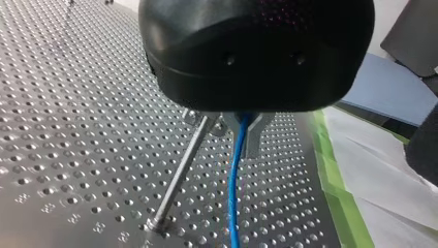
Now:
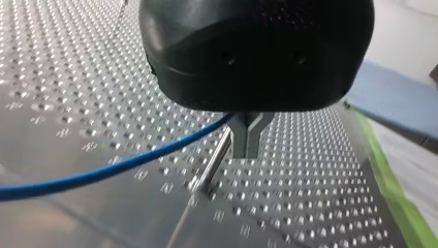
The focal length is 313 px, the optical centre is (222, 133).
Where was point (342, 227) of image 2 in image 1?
[282, 237]
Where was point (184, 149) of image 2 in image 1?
[139, 188]
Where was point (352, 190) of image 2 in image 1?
[295, 193]
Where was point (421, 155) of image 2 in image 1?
[367, 134]
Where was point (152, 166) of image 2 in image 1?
[108, 216]
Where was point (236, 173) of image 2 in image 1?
[188, 201]
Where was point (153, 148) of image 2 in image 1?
[109, 194]
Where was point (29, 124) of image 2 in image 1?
out of view
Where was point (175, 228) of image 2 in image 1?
out of view
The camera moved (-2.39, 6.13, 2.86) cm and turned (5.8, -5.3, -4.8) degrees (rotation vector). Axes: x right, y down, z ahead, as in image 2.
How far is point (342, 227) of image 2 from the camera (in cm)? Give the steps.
Match in image 1: (282, 237)
Lens distortion: small
Without the rotation = (282, 237) rotated by (-5.8, 5.3, 4.8) degrees = (305, 283)
Parallax in y = 283 - 227 = 56 px
Pixels from centre = 283 - 133 = 150 px
Depth = (focal length × move down - pixels from centre × move ahead) / parallax = (313 × 6.13 - 150 × 2.86) / 56 = (1918.69 - 429) / 56 = 1489.69 / 56 = 26.6 cm
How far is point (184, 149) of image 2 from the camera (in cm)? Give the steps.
Match in image 1: (139, 188)
Lens distortion: small
Without the rotation = (139, 188) rotated by (-5.8, 5.3, 4.8) degrees = (162, 214)
Parallax in y = 214 - 149 = 65 px
Pixels from centre = 214 - 133 = 81 px
Depth = (focal length × move down - pixels from centre × move ahead) / parallax = (313 × 6.13 - 81 × 2.86) / 65 = (1918.69 - 231.66) / 65 = 1687.03 / 65 = 26.0 cm
